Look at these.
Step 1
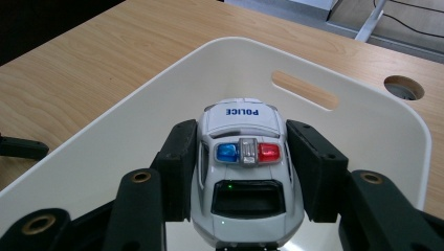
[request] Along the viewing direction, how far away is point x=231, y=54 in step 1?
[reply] 0.242 meters or so.
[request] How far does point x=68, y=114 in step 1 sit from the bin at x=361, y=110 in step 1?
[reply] Approximately 0.341 meters.
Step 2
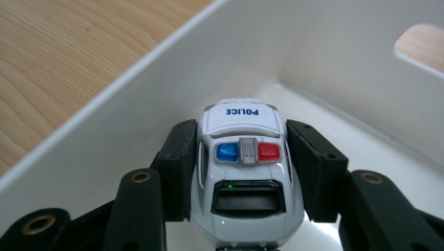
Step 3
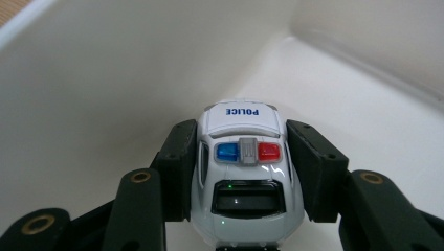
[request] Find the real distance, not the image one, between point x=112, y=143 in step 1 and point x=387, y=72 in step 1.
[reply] I get 0.377 meters.
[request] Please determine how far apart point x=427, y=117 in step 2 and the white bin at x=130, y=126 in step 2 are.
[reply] The distance is about 0.165 meters.
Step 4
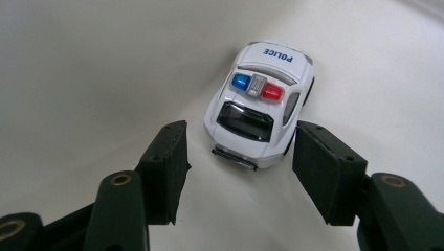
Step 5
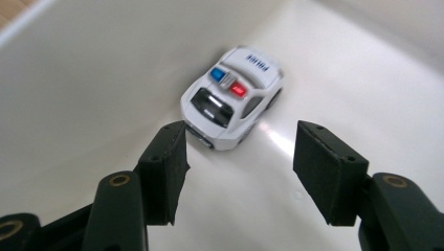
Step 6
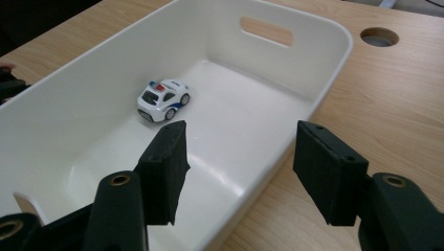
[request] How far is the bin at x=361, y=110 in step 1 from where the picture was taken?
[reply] About 0.198 meters.
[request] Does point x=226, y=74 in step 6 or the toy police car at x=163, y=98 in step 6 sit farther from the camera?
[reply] I'd go with point x=226, y=74 in step 6.
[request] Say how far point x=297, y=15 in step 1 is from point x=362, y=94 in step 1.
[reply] It comes to 1.733 meters.
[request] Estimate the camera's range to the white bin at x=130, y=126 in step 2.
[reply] I'd say 0.085 meters.
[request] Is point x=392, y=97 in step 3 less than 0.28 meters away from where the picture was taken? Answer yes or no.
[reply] Yes
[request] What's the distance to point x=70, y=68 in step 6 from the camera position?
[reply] About 0.211 meters from the camera.
